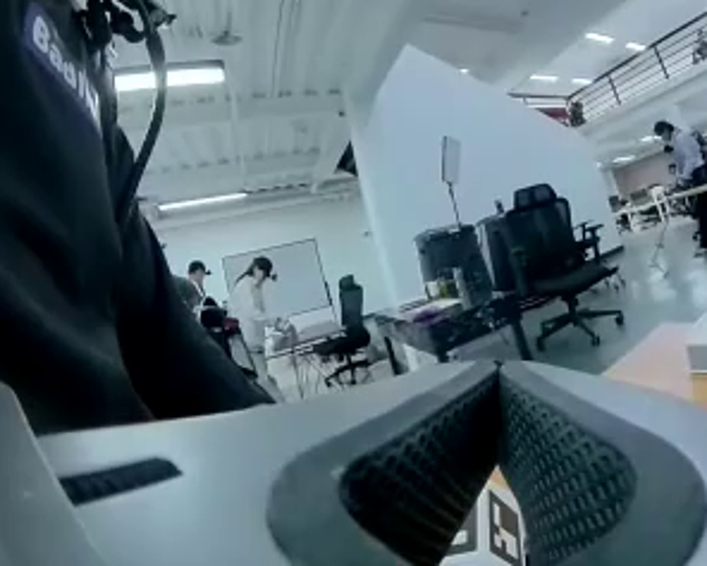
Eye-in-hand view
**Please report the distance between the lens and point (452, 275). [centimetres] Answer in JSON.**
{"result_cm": 237.3}

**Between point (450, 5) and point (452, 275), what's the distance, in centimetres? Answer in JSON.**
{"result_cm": 280.8}

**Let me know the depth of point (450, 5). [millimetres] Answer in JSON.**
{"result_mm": 2929}

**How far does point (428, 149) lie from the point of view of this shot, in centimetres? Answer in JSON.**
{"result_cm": 328.6}

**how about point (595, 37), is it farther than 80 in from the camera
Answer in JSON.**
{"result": true}

